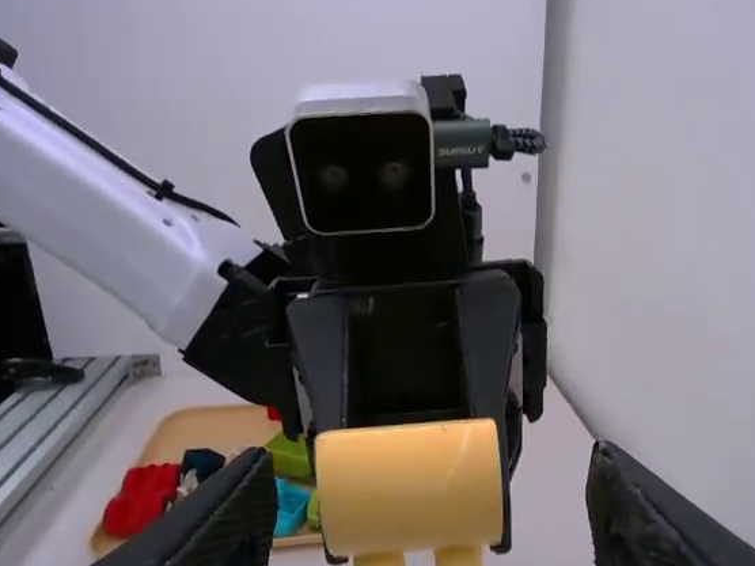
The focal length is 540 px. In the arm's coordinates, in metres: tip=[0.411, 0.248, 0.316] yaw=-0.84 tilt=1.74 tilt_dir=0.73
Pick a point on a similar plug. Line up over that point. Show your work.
Similar plug: pixel (462, 143)
Where the gripper would land: (430, 482)
Offset right in the image ~ 0.010 m
Offset up in the image ~ 0.092 m
Image right, in the arm's axes = (cos(yaw), sin(yaw)) = (cos(-0.84), sin(-0.84)) = (0.667, -0.745)
Image up, in the arm's axes = (-sin(yaw), cos(yaw)) = (0.745, 0.667)
Move = offset right * image right + offset up * image up = 0.010 * (0.667, -0.745) + 0.092 * (0.745, 0.667) = (0.075, 0.054) m
New position = tip + move = (0.411, 0.248) + (0.075, 0.054) = (0.486, 0.302) m
Distance to move = sqrt(0.075**2 + 0.054**2) = 0.092 m
Already lined up (within 0.02 m)? 0.092 >= 0.02, so no
